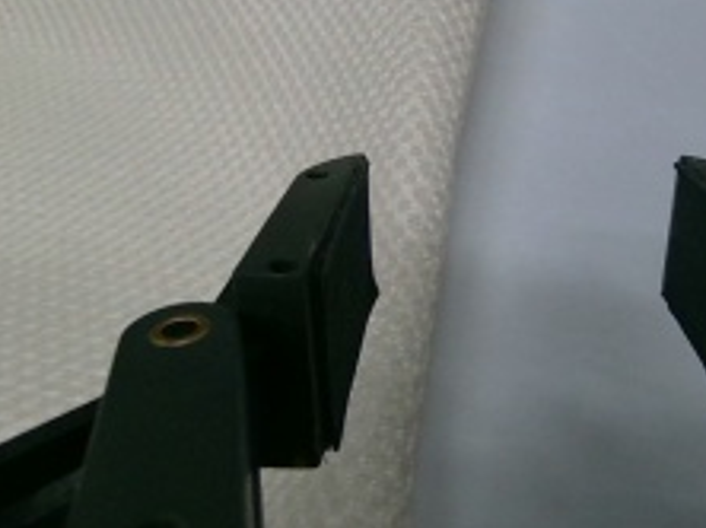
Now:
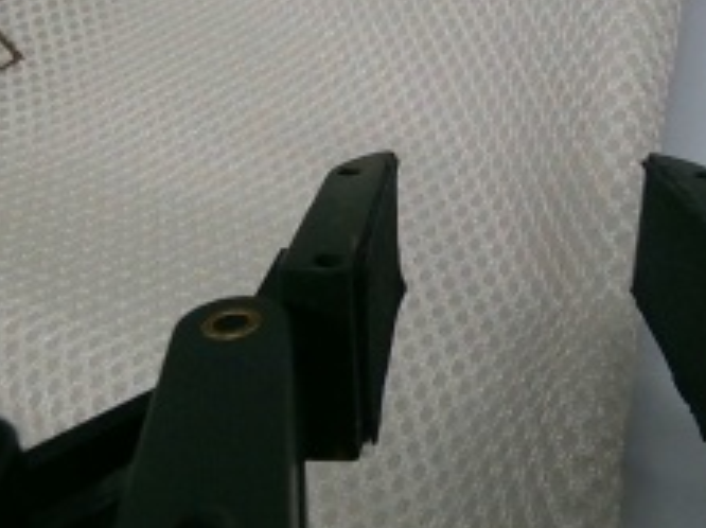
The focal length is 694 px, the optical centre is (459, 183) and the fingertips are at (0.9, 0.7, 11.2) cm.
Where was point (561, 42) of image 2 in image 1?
[362, 79]
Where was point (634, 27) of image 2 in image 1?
[421, 58]
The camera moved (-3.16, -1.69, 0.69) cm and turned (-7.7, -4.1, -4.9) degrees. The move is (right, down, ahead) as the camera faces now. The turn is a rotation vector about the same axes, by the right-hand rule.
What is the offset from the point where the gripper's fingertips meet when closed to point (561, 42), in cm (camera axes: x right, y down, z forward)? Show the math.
In image 1: (362, 79)
Lens distortion: small
Corrected for the turn = (362, 79) rotated by (7.7, 4.1, 4.9) degrees = (424, -24)
Shift in x = 424 - 561 = -137 px
Pixels from centre = 424 - 459 = -35 px
Depth = (focal length * move right - pixels from centre * move ahead) / shift = (694 * (-3.16) - (-35) * 0.69) / (-137) = (-2193.04 - (-24.15)) / (-137) = -2168.89 / (-137) = 15.8 cm
Right of the camera = (x - centre x) * depth / focal length = (561 - 459) * 15.8 / 694 = 2.3 cm
Down from the camera = (y - centre y) * depth / focal length = (42 - 183) * 15.8 / 694 = -3.2 cm
From the fingertips = (right, down, depth) - fingertips = (2.3, -3.2, 15.8) - (0.9, 0.7, 11.2) = (1.4, -3.9, 4.6) cm
Would closing now pinch that exact spot? no
